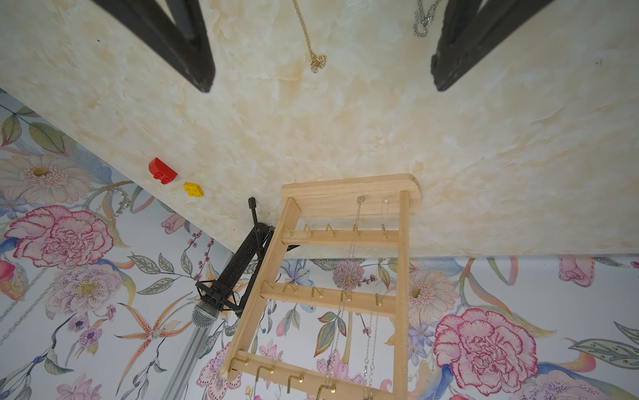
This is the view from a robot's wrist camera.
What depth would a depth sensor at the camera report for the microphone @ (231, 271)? Maybe 0.49 meters.
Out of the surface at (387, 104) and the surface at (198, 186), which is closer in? The closer one is the surface at (387, 104).
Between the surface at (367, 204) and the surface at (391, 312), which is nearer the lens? The surface at (391, 312) is closer.
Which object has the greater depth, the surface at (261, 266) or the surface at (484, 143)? Looks like the surface at (261, 266).
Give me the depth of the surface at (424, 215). 0.40 meters.
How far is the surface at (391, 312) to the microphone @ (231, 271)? Looks like 0.36 meters.
